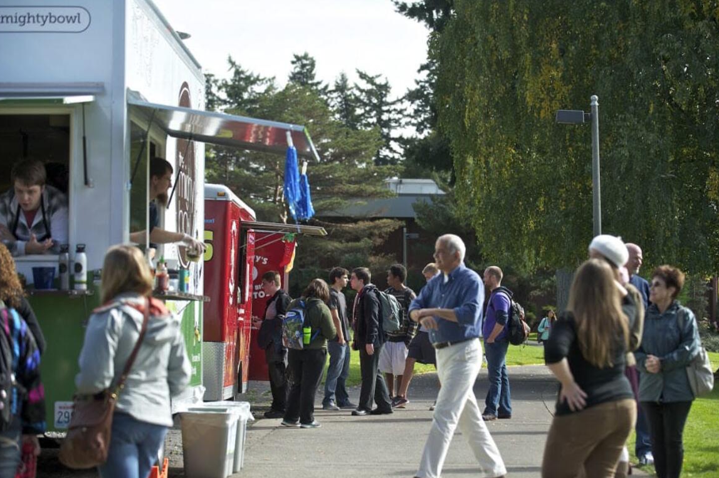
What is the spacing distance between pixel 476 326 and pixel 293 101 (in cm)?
5683

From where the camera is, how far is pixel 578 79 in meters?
21.0

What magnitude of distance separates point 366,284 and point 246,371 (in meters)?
2.30

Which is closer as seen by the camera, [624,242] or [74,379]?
[74,379]

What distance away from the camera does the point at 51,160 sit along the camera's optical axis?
10.4 metres

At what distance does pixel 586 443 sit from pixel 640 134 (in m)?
13.8

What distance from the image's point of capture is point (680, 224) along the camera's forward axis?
19521 millimetres

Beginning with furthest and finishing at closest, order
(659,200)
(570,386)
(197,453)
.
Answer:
(659,200), (197,453), (570,386)

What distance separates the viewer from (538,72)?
2109cm

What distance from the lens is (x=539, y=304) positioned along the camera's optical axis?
2699 inches

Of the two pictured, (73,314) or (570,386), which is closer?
(570,386)

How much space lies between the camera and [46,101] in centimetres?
809

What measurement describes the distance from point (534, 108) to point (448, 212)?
136ft

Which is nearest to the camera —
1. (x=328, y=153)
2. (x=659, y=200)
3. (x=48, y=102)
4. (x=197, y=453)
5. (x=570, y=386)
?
(x=570, y=386)

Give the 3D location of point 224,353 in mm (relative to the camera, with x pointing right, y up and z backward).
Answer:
(-1687, -1436, -14300)

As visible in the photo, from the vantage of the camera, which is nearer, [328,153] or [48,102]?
[48,102]

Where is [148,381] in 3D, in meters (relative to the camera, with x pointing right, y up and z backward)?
(-1.05, -0.71, -5.68)

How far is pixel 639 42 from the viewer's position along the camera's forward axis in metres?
19.6

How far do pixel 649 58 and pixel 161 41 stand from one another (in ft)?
39.8

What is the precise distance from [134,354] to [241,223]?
10.8 metres

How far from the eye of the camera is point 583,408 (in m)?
6.11

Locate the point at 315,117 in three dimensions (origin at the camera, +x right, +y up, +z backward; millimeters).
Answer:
(-2540, 7042, -66057)

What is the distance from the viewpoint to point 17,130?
10.1m
